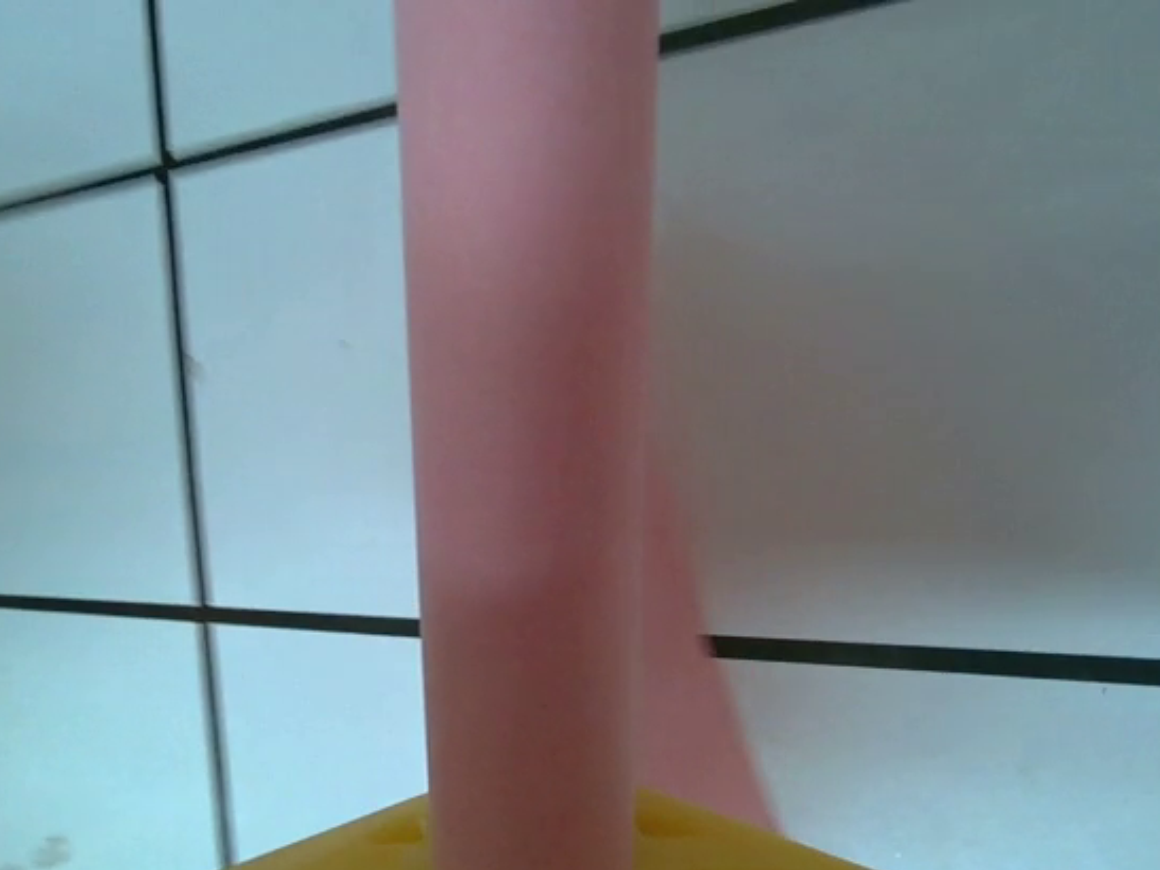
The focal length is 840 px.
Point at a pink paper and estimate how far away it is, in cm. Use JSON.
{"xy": [529, 94], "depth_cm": 3.8}
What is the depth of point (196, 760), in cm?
20.0
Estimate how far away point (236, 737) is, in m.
0.194
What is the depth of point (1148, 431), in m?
0.115
